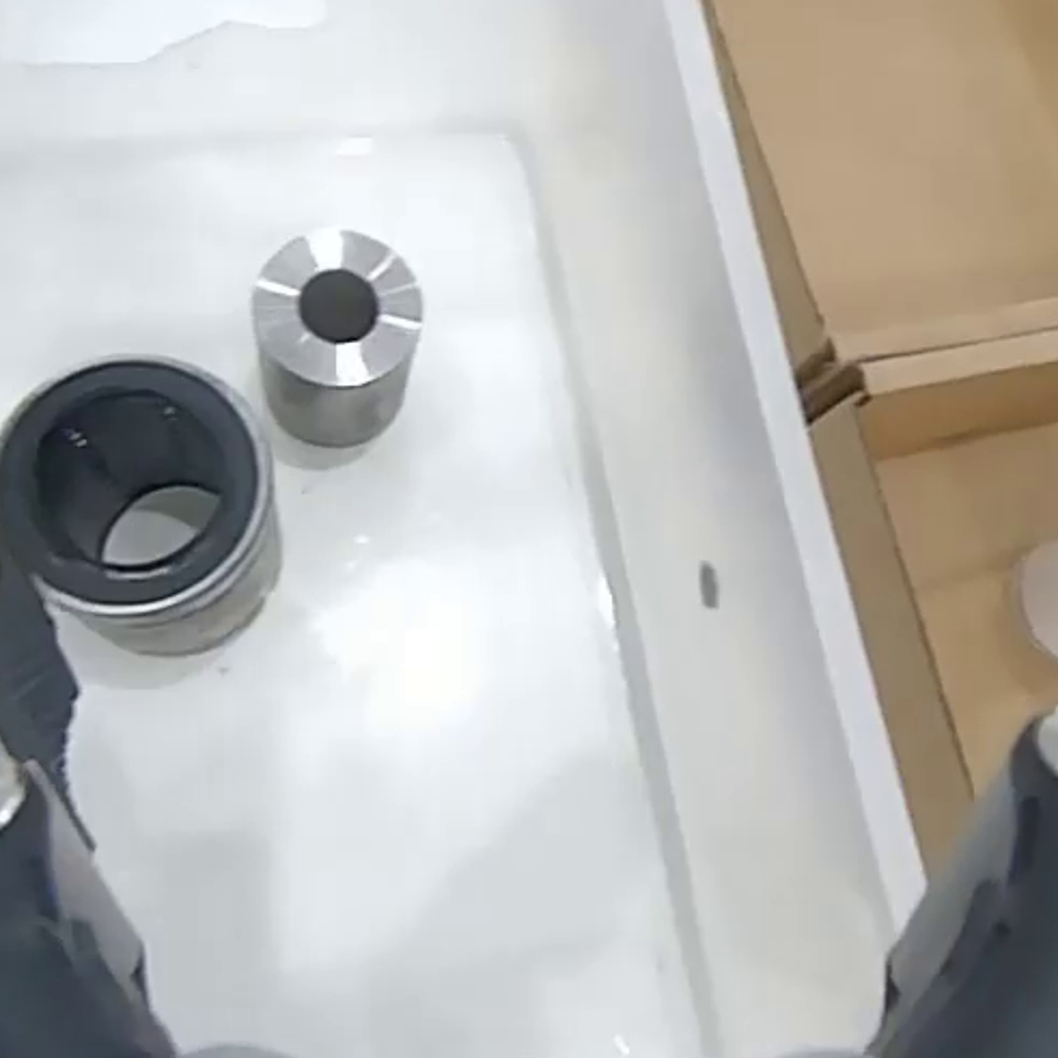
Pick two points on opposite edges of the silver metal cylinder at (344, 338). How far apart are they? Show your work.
True size ≈ 3.5 cm
Edges: (257, 338), (419, 338)
Apparent size = 419 − 257 = 162 px
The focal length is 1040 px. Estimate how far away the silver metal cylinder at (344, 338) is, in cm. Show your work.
Distance from the camera = focal length × true size ÷ apparent size = 1040 × 3.5 ÷ 162 = 22.5 cm
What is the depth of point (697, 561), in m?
0.236
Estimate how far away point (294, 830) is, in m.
0.247
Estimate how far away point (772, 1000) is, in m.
0.228
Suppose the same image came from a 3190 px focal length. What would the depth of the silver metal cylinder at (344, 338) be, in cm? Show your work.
Distance from the camera = focal length × true size ÷ apparent size = 3190 × 3.5 ÷ 162 = 68.9 cm
